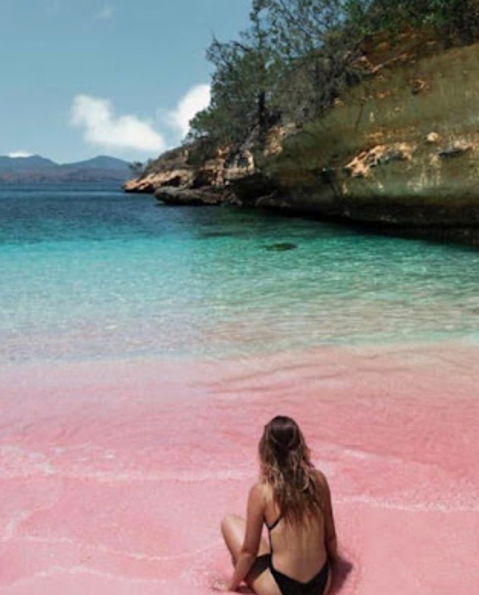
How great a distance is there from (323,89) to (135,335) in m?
14.4

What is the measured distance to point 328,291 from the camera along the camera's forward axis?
10779 mm

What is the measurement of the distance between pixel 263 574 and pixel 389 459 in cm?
165

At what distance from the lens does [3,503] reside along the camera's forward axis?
4159 mm

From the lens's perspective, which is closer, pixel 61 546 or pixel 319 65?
pixel 61 546

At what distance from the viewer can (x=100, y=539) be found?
3712 millimetres

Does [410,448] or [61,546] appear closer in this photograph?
[61,546]

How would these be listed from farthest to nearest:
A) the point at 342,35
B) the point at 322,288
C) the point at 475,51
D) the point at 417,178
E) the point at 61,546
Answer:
1. the point at 342,35
2. the point at 417,178
3. the point at 475,51
4. the point at 322,288
5. the point at 61,546

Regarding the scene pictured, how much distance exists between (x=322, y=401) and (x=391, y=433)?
3.06 feet

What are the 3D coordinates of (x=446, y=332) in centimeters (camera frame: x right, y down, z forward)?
(262, 42, 784)

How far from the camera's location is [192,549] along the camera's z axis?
3616mm

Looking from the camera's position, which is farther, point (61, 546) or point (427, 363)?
point (427, 363)

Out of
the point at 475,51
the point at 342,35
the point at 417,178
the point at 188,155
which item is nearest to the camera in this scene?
the point at 475,51

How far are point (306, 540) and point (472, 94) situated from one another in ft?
45.0

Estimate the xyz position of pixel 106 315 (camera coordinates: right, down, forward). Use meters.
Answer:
(-1.98, 0.22, 9.58)

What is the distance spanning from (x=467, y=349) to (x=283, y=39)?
61.2 feet

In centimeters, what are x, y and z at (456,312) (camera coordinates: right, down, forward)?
(312, 20, 884)

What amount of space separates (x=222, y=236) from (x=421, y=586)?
17.3 metres

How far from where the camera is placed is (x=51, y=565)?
11.4ft

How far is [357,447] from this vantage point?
15.7 feet

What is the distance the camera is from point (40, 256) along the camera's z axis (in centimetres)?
1683

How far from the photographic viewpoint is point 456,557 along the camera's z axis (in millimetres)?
3358

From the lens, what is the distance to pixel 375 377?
6316mm
